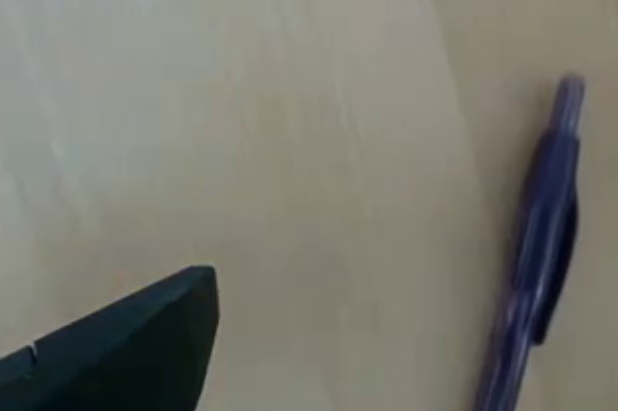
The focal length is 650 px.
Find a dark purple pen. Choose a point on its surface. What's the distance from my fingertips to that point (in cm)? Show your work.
Where the fingertips would meet: at (449, 301), depth: about 11.0 cm
Dark purple pen: at (521, 302), depth: about 14.2 cm
Forward = object depth - fingertip depth = 14.2 - 11.0 = 3.2 cm
Right of the fingertips: about 1.9 cm
Down from the fingertips: about 0.6 cm
Straight-line distance = sqrt(forward^2 + right^2 + down^2) = sqrt(3.2^2 + 1.9^2 + 0.6^2) = 3.8 cm
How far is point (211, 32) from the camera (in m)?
0.13
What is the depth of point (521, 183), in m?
0.14
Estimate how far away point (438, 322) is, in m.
0.14
